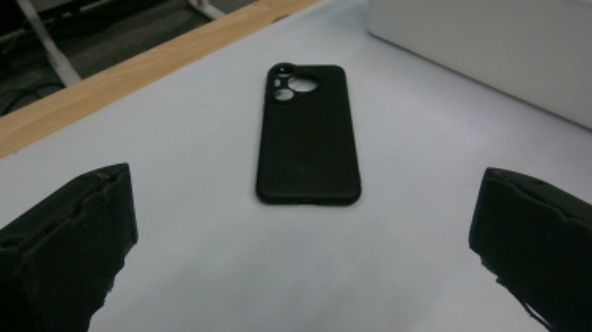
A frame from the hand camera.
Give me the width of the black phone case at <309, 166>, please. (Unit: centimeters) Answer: 7.4 centimeters.
